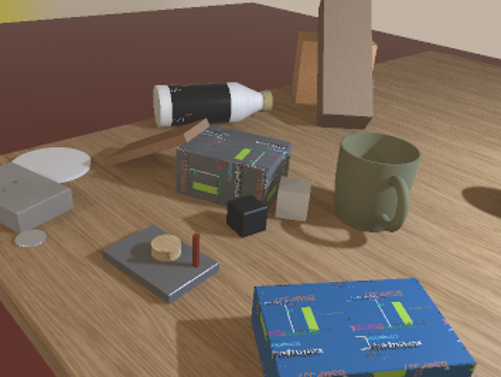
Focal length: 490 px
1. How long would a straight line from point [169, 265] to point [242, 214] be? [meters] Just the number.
0.084
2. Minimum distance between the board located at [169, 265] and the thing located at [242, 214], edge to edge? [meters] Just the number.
0.050
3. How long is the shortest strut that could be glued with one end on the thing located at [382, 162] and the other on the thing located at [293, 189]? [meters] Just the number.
0.023
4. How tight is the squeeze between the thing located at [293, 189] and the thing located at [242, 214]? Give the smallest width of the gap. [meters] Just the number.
0.023
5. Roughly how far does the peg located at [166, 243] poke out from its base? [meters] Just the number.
0.010
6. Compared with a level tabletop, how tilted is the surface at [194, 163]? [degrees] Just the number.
90
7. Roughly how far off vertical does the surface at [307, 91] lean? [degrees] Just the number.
0
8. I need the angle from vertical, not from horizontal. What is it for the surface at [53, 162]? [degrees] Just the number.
90
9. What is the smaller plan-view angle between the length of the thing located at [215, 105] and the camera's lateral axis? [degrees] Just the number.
20
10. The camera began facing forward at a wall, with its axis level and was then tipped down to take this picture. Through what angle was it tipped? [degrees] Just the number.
29
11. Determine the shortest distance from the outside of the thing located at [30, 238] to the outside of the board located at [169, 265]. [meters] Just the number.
0.059
